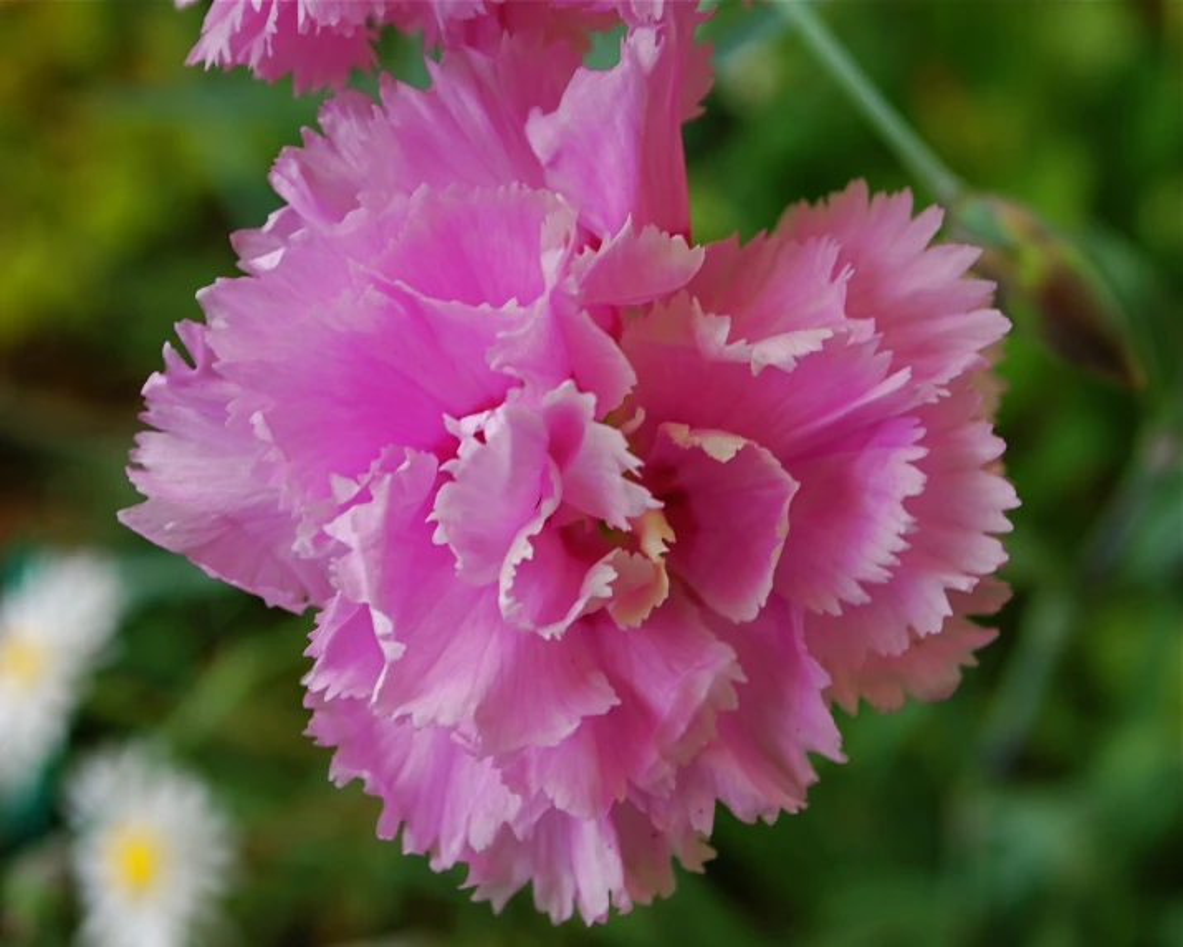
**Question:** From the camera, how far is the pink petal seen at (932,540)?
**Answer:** 0.098m

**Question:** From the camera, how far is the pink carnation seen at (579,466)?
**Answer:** 0.095m

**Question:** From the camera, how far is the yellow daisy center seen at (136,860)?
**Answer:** 0.194m

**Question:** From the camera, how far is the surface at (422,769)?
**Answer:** 0.101m

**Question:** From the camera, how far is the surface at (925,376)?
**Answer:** 0.098m

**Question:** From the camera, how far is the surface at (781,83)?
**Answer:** 0.230m

